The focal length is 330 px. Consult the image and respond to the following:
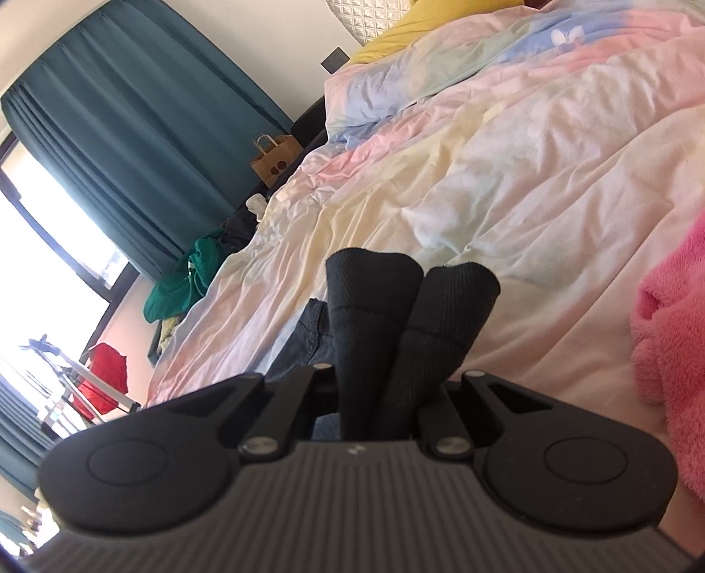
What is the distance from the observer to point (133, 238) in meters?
1.479

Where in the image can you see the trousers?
(309, 347)

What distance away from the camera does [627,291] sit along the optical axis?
0.456 feet

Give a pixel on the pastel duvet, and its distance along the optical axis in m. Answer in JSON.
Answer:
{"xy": [506, 184], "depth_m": 0.272}

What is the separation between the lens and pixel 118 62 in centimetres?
129.0

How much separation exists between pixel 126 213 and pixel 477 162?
5.953ft

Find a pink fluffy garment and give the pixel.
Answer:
(669, 353)

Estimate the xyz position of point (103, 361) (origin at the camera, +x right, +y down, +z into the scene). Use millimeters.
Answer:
(-1202, 412, 1156)

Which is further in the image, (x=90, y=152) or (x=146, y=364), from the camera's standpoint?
(x=146, y=364)

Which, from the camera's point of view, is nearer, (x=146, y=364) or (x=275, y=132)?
(x=146, y=364)

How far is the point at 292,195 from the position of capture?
779mm

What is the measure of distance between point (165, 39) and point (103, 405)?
7.069 ft

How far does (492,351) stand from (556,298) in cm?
5.2

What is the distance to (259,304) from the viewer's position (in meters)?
0.539

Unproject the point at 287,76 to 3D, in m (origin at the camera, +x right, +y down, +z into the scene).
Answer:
(-0.416, -1.158, 1.643)

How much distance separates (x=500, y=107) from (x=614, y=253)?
27.1cm

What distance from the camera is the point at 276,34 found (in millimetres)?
1369

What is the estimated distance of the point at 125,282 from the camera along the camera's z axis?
63.05 inches

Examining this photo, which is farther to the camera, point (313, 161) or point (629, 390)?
point (313, 161)

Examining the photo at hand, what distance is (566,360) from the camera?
149 millimetres
